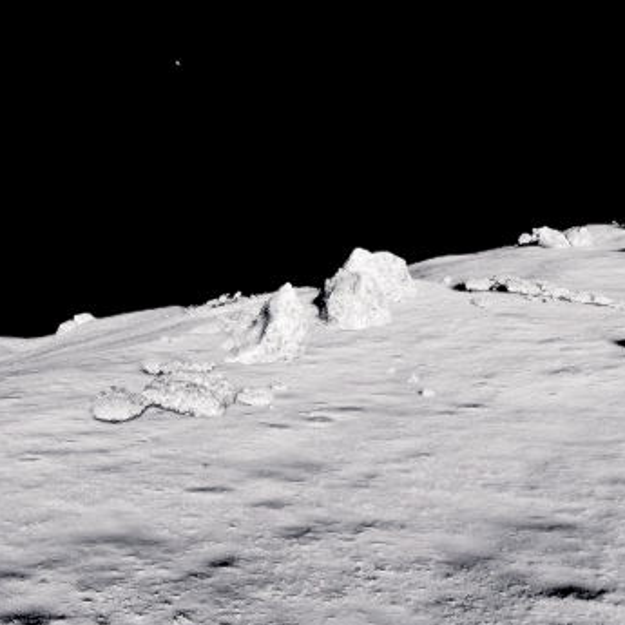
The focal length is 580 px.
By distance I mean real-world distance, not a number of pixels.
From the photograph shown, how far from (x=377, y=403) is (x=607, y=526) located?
689 centimetres

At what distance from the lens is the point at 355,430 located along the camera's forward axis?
13.7 meters

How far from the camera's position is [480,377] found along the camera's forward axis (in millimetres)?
17722

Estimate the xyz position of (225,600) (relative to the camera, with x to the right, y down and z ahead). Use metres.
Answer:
(-1.01, 3.08, 6.83)

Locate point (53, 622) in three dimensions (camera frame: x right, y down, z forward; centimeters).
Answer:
(-266, 309, 611)

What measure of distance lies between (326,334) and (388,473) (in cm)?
1128

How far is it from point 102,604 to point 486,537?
519cm

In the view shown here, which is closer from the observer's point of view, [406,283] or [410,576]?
[410,576]

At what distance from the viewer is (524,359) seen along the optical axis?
62.1ft

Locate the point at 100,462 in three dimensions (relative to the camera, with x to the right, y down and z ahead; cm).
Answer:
(-409, 283, 1117)

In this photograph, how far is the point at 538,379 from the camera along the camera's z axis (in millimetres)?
17279

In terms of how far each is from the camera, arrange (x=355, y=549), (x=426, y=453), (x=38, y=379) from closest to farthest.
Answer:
1. (x=355, y=549)
2. (x=426, y=453)
3. (x=38, y=379)

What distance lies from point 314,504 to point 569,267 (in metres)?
48.4

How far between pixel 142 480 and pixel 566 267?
162 feet

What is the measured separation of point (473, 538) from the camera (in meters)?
8.89

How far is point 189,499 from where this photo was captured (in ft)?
31.7

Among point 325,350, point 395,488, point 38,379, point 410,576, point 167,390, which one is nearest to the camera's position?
point 410,576

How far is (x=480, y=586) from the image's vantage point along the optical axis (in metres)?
7.58

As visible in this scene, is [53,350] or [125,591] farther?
[53,350]

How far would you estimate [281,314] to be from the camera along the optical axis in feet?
63.7

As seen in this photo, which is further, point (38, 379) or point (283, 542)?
point (38, 379)

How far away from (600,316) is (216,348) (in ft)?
46.3

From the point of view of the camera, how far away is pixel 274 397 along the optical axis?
15932 millimetres
